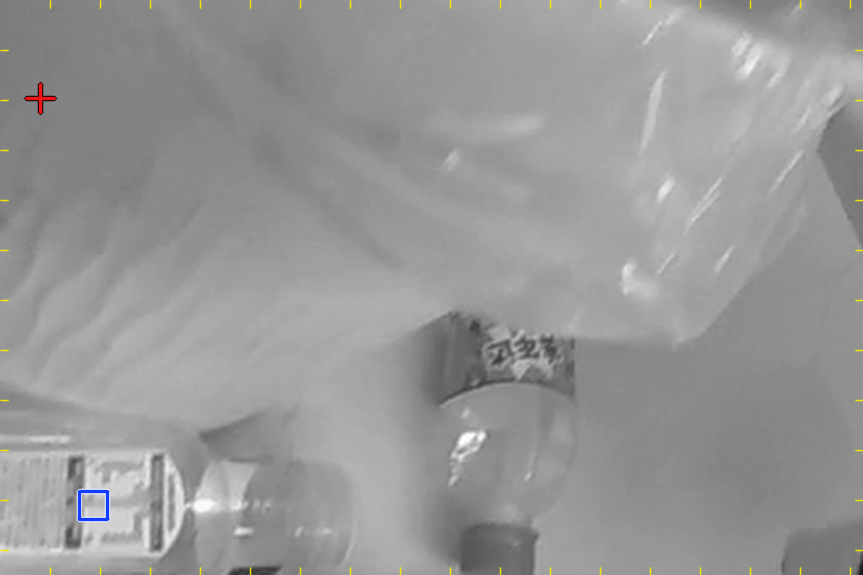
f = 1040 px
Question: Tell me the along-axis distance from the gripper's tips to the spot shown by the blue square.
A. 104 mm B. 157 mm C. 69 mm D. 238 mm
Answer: B

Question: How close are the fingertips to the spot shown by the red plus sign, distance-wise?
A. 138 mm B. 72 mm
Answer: A

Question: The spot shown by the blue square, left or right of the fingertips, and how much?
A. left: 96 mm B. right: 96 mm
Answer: A

